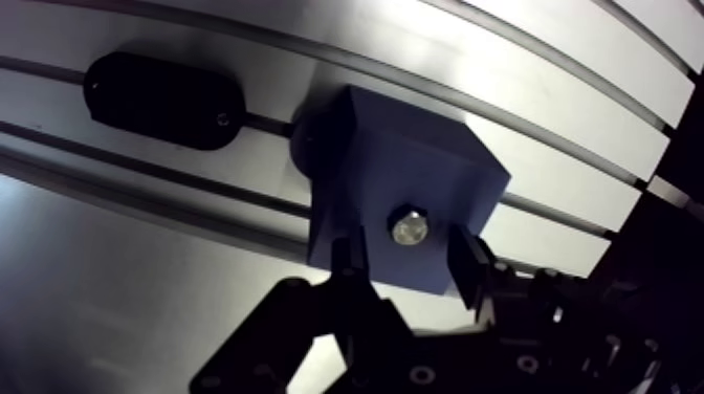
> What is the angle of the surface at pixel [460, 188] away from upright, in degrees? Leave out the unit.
89
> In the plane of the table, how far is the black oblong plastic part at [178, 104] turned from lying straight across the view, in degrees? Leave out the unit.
21
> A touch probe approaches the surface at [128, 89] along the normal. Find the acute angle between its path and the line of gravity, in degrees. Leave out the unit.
11
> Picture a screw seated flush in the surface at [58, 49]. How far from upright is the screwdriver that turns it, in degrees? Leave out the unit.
0
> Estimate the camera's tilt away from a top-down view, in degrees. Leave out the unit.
27
